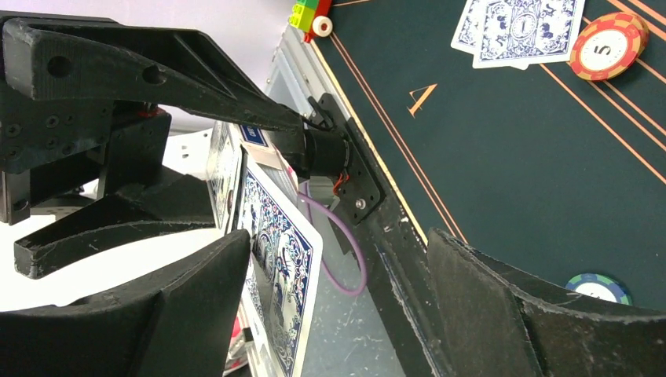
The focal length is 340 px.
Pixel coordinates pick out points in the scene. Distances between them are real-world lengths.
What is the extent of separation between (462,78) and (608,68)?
0.419ft

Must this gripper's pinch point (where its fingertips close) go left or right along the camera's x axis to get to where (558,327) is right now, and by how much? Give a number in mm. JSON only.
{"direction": "right", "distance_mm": 40}

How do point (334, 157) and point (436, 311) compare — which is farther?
point (334, 157)

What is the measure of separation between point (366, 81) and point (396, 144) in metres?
0.104

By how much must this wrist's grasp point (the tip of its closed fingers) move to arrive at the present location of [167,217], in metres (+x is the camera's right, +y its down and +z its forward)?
(-0.095, -0.012, 0.043)

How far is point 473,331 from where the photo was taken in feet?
0.312

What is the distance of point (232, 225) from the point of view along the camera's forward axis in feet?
0.553

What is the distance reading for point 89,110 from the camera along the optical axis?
0.147 m

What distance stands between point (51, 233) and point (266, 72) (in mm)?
586

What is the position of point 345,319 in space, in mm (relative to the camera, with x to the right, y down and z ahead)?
(9, 179, 483)

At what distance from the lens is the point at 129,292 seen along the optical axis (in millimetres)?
78

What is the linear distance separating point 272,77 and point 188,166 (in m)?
0.352

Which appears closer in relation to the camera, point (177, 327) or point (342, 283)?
point (177, 327)

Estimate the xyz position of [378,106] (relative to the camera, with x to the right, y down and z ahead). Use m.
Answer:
(0.050, -0.111, 0.435)

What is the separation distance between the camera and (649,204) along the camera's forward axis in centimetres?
22.6

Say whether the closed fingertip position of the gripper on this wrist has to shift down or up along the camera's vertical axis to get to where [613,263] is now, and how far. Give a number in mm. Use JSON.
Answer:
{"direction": "down", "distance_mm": 24}

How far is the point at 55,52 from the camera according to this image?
4.41 inches

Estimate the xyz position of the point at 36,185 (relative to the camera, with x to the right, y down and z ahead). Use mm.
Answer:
(-133, -3, 148)

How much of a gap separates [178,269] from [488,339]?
0.085 metres

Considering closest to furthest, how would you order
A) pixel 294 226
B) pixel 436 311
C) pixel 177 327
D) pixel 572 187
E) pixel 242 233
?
pixel 177 327, pixel 294 226, pixel 242 233, pixel 572 187, pixel 436 311

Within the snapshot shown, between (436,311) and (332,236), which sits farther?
(332,236)

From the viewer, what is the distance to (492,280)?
8.7cm

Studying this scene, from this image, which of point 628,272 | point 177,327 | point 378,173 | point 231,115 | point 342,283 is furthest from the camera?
point 342,283

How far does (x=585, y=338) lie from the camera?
0.052 metres

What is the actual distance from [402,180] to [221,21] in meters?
0.416

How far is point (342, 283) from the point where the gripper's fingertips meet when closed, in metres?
0.357

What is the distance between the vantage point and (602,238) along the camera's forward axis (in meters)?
0.247
